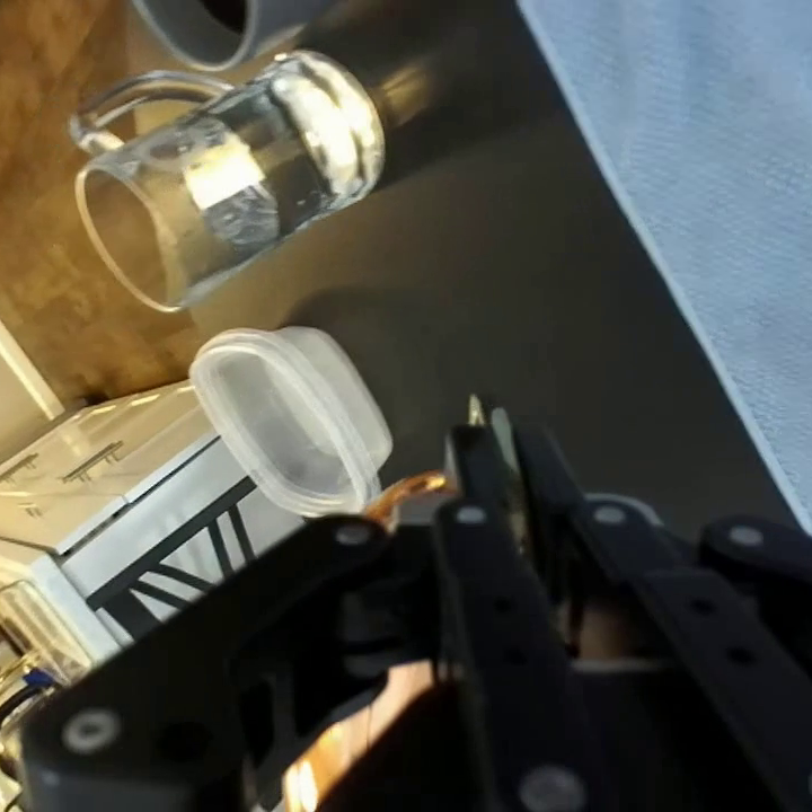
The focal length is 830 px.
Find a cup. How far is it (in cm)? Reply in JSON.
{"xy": [200, 193], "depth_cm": 43.5}
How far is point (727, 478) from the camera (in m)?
0.45
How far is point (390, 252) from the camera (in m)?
0.54
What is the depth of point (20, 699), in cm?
189.8
